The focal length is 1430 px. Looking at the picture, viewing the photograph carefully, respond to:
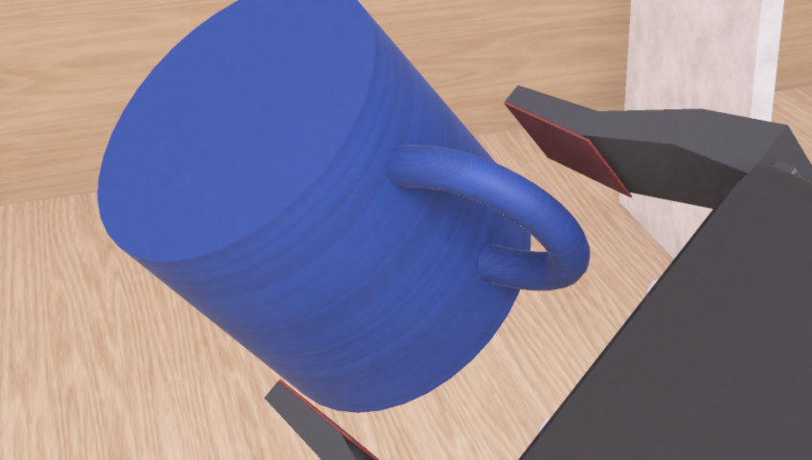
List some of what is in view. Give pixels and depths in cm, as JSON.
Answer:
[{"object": "mug", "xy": [327, 204], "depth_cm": 32.8}]

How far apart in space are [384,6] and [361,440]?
1234mm

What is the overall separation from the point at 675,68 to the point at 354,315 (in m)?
2.347

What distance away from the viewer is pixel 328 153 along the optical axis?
32.5cm

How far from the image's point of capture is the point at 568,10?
129.13 inches

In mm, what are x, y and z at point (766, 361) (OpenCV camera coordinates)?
(62, 23, 247)

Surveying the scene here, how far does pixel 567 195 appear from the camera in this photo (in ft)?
9.863

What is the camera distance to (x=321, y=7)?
1.176 ft

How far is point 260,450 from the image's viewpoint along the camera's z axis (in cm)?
215.3

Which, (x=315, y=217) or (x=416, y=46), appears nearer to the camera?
(x=315, y=217)

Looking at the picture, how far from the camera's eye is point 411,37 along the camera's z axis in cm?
316.5

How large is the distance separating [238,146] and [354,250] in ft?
0.126

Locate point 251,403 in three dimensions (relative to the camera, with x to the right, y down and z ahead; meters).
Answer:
(-0.246, 0.276, 2.274)

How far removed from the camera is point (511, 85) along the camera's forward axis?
3.306 metres

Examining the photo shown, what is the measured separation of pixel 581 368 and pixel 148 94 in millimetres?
2036

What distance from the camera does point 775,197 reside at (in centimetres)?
26.6

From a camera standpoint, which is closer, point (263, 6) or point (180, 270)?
point (180, 270)

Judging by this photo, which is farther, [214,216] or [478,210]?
[478,210]
